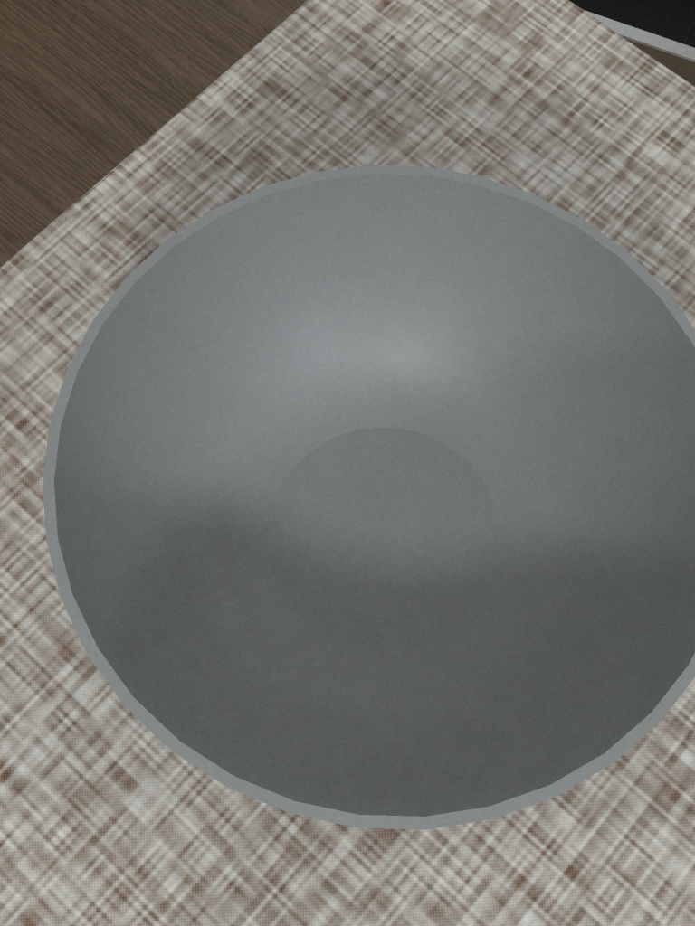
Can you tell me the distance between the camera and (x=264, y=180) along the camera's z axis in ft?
1.369

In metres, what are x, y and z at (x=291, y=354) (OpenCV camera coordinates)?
(-0.018, -0.036, 0.372)

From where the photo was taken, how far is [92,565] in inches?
12.27

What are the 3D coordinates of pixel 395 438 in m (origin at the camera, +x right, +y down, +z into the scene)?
(0.016, -0.008, 0.379)

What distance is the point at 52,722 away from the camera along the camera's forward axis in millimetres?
349

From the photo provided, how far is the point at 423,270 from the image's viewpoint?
1.188 feet

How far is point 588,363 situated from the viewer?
13.91 inches

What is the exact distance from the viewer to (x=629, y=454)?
13.67 inches

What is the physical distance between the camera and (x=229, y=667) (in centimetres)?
33.6

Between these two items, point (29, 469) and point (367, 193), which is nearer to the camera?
point (367, 193)

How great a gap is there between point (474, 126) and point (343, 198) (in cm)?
11.0

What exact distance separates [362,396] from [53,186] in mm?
1142

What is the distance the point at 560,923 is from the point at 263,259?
0.707 ft

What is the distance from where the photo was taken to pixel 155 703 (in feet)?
0.961

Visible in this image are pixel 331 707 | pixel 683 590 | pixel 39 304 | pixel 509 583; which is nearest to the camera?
pixel 683 590

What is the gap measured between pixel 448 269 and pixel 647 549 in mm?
106

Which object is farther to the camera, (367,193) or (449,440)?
(449,440)

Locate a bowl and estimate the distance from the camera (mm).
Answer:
(384,496), 372 mm
